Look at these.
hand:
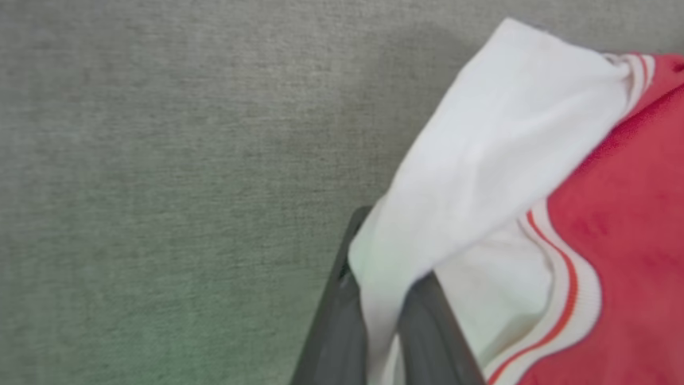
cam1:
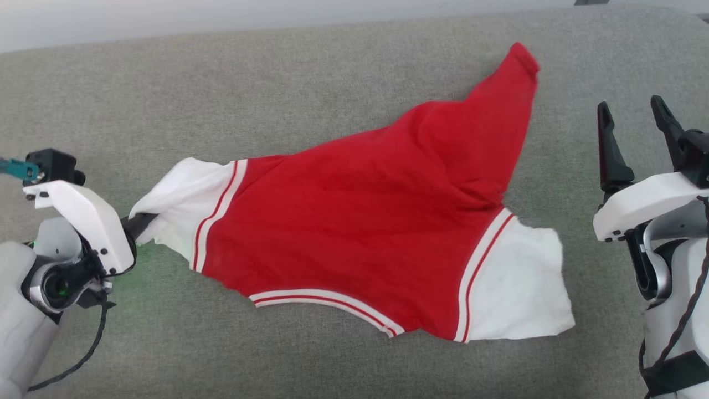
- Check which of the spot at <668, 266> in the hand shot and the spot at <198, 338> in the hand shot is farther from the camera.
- The spot at <668, 266> in the hand shot
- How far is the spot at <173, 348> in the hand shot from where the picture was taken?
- 12.2 cm
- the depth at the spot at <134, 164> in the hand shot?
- 12.1 cm
